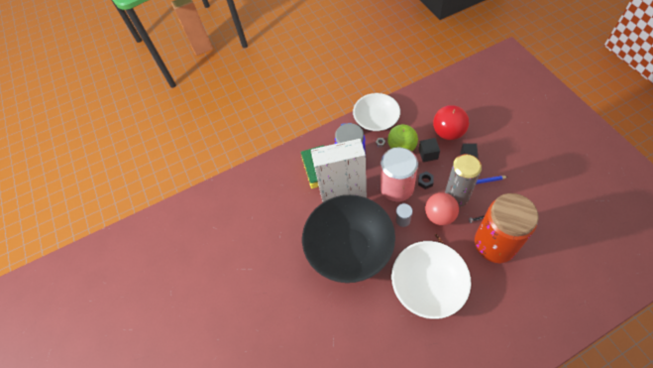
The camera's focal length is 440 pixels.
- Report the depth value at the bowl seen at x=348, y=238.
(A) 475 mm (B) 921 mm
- (B)
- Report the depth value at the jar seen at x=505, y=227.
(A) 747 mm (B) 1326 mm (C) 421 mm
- (A)
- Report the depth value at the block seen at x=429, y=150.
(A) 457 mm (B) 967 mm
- (B)
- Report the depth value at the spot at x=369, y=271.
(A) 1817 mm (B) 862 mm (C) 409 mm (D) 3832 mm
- (B)
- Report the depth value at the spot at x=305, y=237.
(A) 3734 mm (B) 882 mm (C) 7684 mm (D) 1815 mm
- (B)
